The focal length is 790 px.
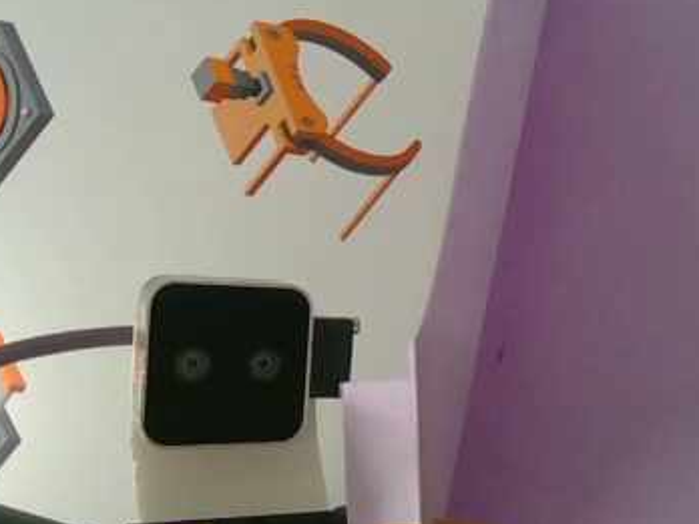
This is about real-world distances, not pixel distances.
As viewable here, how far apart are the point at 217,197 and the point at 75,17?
171 millimetres

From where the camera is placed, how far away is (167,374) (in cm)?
20.7

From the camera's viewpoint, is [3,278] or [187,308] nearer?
[187,308]

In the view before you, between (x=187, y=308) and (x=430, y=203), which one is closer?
(x=187, y=308)

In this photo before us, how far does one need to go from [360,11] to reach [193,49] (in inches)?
5.30

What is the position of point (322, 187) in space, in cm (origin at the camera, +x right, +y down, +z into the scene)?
(-2.1, -6.1, 65.5)

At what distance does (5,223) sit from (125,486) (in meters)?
0.22

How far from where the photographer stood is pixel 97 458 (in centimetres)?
61.9

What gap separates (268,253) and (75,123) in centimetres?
17.8

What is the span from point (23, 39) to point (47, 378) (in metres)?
0.26

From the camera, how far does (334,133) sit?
650 mm

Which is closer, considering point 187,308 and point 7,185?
point 187,308

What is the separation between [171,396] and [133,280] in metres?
0.46

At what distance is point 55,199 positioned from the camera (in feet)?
2.10

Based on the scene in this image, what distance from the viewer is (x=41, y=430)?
0.61 meters

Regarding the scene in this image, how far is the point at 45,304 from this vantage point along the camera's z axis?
649mm

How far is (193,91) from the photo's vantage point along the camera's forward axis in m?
0.64

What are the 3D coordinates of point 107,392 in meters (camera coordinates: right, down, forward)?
(-0.182, 0.099, 0.616)

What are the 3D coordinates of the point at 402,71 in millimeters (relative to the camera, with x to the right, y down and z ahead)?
(44, -155, 646)

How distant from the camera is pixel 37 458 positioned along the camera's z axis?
0.61 meters

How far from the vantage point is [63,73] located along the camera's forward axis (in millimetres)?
627
